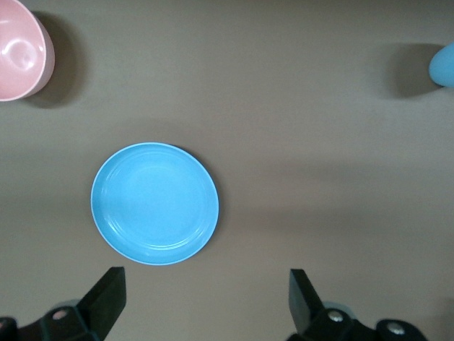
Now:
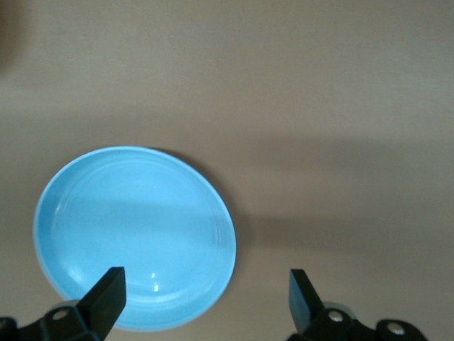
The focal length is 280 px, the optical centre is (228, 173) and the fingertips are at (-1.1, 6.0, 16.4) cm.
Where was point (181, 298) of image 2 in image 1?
[182, 243]
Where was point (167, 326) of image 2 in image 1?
[173, 263]
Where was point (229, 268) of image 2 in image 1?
[214, 223]
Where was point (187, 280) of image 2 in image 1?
[186, 233]
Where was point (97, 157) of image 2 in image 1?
[131, 150]
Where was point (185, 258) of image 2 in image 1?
[185, 218]
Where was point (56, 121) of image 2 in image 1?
[104, 129]
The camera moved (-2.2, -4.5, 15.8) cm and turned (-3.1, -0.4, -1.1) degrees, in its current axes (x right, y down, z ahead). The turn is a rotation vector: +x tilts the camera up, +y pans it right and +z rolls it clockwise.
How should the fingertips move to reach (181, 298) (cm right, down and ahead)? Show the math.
In image 1: (182, 243)
Lens distortion: small
With the camera's turn undone = (182, 243) rotated by (3.1, 0.4, 1.1) degrees = (183, 226)
Parallax in y = 226 - 298 = -72 px
Pixels from centre = 226 - 173 = 53 px
Depth = (focal length * move down - pixels from centre * move ahead) / parallax = (280 * (-4.5) - 53 * 15.8) / (-72) = (-1260 - 837.4) / (-72) = -2097.4 / (-72) = 29.1 cm
Right of the camera = (x - centre x) * depth / focal length = (181 - 228) * 29.1 / 280 = -4.9 cm
Down from the camera = (y - centre y) * depth / focal length = (298 - 173) * 29.1 / 280 = 13.0 cm
From the fingertips = (right, down, depth) - fingertips = (-4.9, 13.0, 29.1) - (-1.1, 6.0, 16.4) = (-3.8, 7.0, 12.7) cm
Between the fingers? no
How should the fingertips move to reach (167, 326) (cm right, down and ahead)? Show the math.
In image 1: (173, 263)
Lens distortion: small
With the camera's turn undone = (173, 263) rotated by (3.1, 0.4, 1.1) degrees = (174, 245)
Parallax in y = 245 - 326 = -81 px
Pixels from centre = 245 - 173 = 72 px
Depth = (focal length * move down - pixels from centre * move ahead) / parallax = (280 * (-4.5) - 72 * 15.8) / (-81) = (-1260 - 1137.6) / (-81) = -2397.6 / (-81) = 29.6 cm
Right of the camera = (x - centre x) * depth / focal length = (167 - 228) * 29.6 / 280 = -6.4 cm
Down from the camera = (y - centre y) * depth / focal length = (326 - 173) * 29.6 / 280 = 16.2 cm
From the fingertips = (right, down, depth) - fingertips = (-6.4, 16.2, 29.6) - (-1.1, 6.0, 16.4) = (-5.3, 10.2, 13.2) cm
Between the fingers? no
